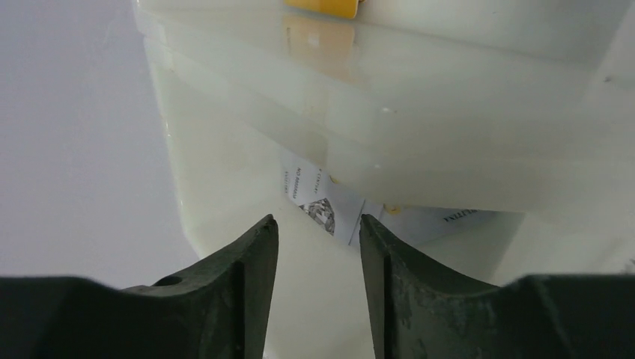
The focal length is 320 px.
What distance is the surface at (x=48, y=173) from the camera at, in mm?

roughly 290 millimetres

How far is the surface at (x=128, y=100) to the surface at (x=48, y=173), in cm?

roughly 9.7 centimetres

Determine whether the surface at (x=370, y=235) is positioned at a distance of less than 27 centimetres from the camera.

yes

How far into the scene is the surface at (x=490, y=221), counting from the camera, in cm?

roughly 13.0 centimetres

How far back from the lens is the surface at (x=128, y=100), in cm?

roughly 29.6 centimetres

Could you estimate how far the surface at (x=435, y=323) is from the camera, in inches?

roughly 2.1 inches

